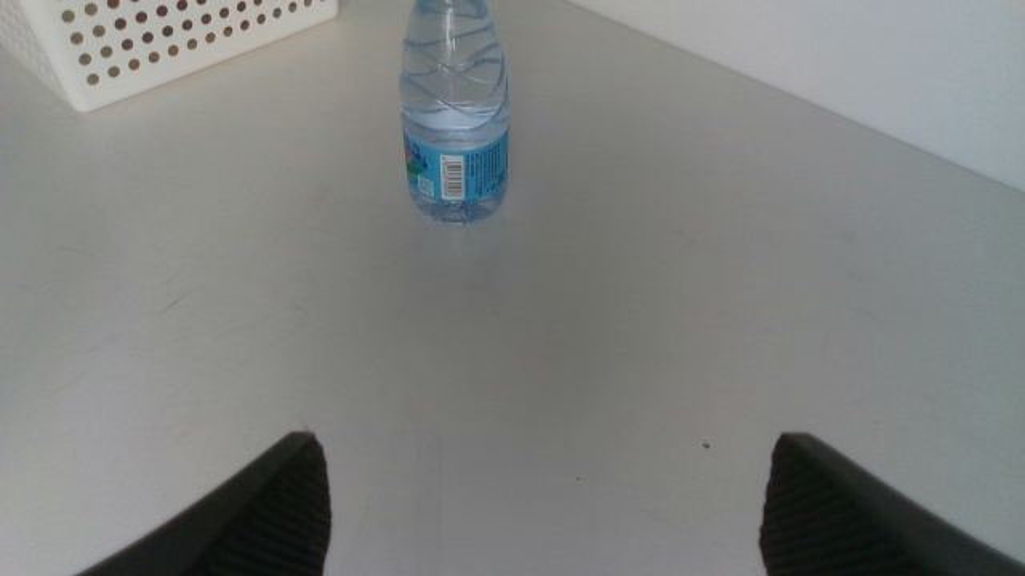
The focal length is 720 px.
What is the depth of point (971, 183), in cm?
51.4
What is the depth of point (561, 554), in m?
0.318
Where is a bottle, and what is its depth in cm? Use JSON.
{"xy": [454, 85], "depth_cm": 40.2}
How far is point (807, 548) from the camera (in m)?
0.103
